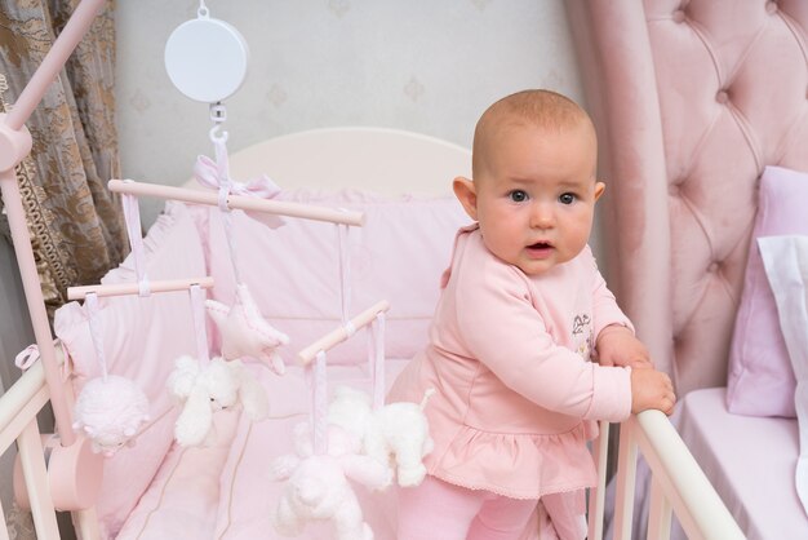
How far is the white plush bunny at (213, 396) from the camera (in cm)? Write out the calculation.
Edges: (170, 391), (265, 391)
True span: about 10.6 cm
Span in pixels = 265 - 170 = 95 px
Focal length: about 760 px
Depth = focal length * true span / span in pixels = 760 * 10.6 / 95 = 84.8 cm
